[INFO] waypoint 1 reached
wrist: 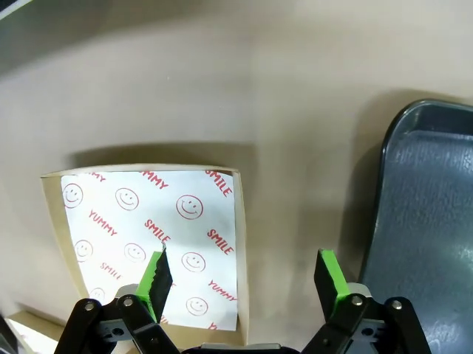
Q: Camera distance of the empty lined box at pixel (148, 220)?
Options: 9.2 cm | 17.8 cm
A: 17.8 cm
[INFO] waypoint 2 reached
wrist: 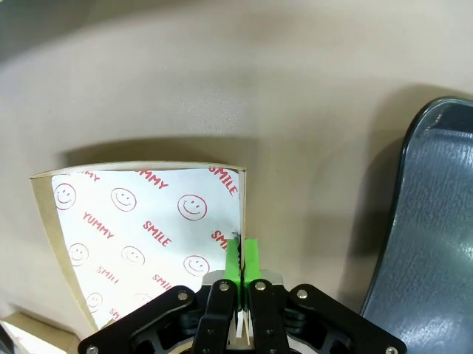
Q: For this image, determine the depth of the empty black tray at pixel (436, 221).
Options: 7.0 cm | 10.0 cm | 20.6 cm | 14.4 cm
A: 14.4 cm
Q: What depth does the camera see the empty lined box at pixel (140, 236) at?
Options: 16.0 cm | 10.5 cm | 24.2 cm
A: 16.0 cm
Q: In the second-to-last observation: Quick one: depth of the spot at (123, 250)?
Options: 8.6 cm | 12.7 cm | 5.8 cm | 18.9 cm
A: 18.9 cm
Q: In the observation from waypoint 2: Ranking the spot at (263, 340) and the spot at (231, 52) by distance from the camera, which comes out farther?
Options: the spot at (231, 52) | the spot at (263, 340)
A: the spot at (231, 52)
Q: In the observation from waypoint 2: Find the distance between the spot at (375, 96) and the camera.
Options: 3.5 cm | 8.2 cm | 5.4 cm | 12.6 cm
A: 12.6 cm
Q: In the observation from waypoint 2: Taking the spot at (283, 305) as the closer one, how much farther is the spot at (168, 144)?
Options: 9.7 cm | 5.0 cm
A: 5.0 cm
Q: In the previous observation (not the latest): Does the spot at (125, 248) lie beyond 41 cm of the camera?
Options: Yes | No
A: No
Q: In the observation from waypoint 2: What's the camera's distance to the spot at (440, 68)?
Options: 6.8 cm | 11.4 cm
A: 11.4 cm
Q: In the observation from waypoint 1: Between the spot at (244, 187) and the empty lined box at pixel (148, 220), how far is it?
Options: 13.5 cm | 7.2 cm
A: 7.2 cm
